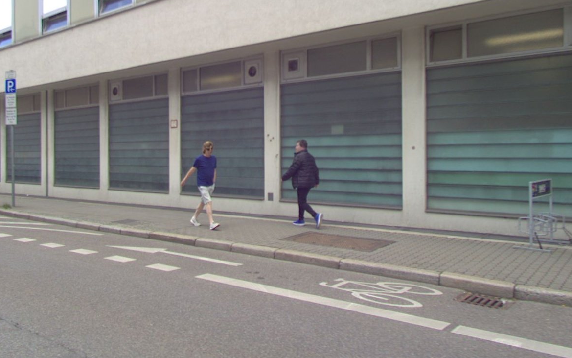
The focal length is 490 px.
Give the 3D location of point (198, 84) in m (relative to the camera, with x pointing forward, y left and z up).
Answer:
(12.72, 2.33, 2.44)

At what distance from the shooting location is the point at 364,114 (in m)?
10.0

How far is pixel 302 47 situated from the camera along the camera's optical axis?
10843mm

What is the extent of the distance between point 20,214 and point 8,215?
68cm

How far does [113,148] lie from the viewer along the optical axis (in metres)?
15.0

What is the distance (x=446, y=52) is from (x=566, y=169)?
109 inches

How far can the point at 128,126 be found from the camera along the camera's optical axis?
14405 millimetres

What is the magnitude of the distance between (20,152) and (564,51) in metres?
18.1

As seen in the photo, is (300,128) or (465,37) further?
(300,128)

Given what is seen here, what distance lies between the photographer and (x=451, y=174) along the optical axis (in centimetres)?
922

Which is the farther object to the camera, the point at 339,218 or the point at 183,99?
the point at 183,99

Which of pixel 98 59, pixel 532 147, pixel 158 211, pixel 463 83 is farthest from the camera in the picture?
pixel 98 59

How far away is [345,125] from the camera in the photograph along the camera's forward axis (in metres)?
10.4

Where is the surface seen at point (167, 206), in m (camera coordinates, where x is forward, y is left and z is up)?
(13.53, 3.35, -0.75)

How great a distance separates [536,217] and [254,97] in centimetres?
633

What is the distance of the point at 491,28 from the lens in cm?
938

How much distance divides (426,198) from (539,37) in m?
3.20

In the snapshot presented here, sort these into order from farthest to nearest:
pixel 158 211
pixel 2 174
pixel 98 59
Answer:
1. pixel 2 174
2. pixel 98 59
3. pixel 158 211

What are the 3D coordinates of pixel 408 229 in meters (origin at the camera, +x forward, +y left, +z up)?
(9.26, -2.23, -0.89)

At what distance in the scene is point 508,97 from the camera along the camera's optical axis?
28.1ft

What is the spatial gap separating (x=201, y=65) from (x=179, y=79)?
851 mm

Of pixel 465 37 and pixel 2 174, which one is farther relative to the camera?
pixel 2 174

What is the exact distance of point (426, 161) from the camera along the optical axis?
30.7ft
